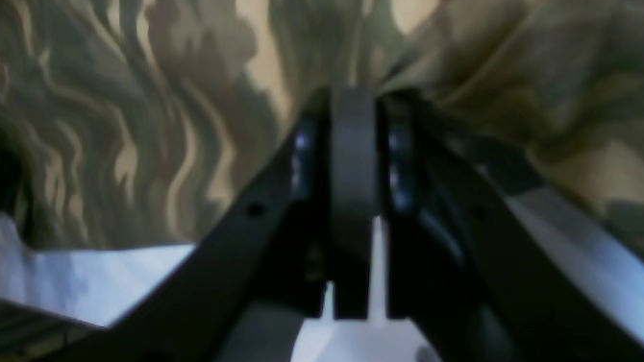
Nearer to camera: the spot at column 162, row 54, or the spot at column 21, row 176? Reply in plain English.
The spot at column 162, row 54 is closer.
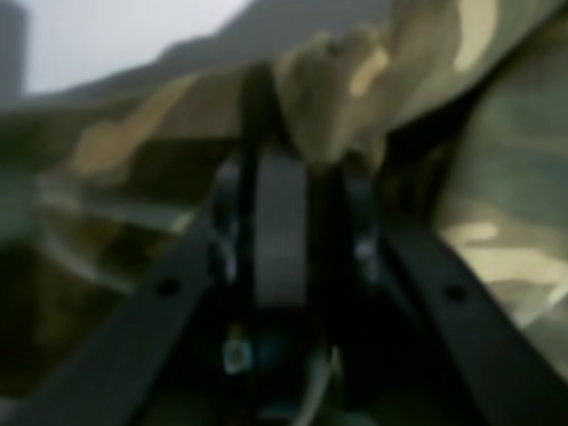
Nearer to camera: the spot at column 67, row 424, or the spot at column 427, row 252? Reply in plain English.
The spot at column 67, row 424 is closer.
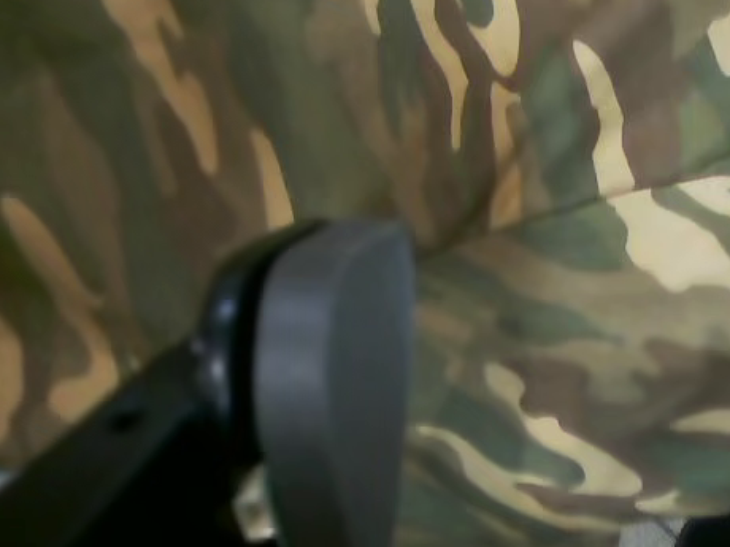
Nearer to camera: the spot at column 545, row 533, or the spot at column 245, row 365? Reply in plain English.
The spot at column 245, row 365 is closer.
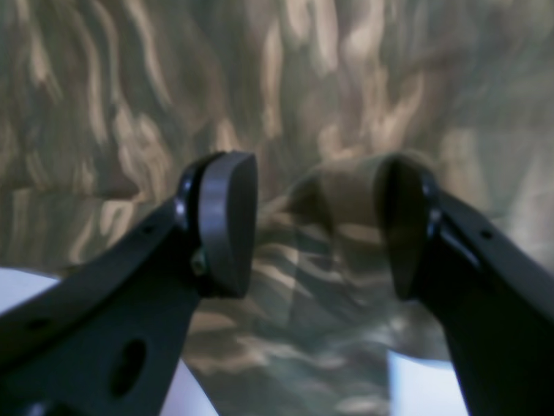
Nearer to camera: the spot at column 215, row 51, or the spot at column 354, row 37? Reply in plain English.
The spot at column 354, row 37 is closer.
